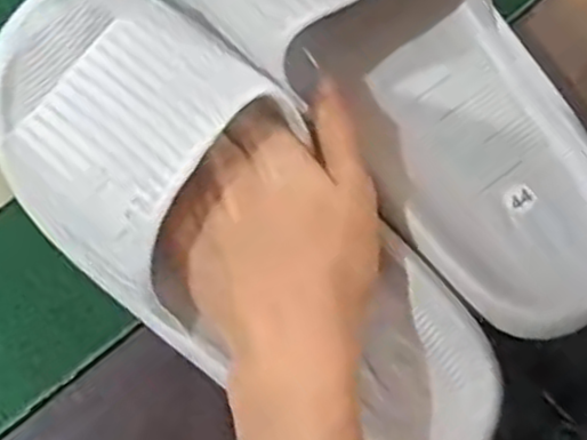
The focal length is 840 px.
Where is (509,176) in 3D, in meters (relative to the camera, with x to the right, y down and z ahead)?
(0.097, -0.020, 0.370)

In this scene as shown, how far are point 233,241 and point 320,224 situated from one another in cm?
3.6

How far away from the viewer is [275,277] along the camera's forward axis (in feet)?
1.09

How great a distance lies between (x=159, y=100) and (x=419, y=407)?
167mm

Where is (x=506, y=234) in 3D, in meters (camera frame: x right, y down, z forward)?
(0.094, 0.006, 0.366)

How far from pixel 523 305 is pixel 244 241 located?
122 mm

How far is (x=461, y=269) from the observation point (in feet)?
1.18

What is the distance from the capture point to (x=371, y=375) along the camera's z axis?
1.193 ft

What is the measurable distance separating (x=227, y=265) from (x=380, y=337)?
0.08 meters

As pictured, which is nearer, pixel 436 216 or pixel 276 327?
pixel 276 327

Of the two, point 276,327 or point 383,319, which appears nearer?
point 276,327

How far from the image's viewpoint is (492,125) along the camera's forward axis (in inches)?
14.67

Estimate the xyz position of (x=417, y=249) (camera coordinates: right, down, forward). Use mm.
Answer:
(55, 13, 369)

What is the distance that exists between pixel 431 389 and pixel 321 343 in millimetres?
62

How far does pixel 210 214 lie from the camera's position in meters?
0.35

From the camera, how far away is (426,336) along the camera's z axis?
14.11 inches

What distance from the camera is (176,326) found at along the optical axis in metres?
0.36

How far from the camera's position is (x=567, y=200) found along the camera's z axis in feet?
1.20

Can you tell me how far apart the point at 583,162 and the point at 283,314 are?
151 mm

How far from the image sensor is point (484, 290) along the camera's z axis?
359mm
